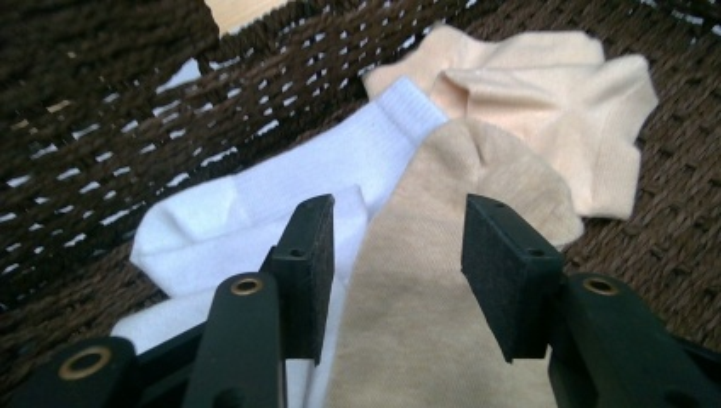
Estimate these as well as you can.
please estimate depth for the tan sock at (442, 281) about 13.1 centimeters
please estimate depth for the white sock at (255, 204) about 16.8 centimeters
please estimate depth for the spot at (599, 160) about 15.9 centimeters
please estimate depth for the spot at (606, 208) about 15.4 centimeters
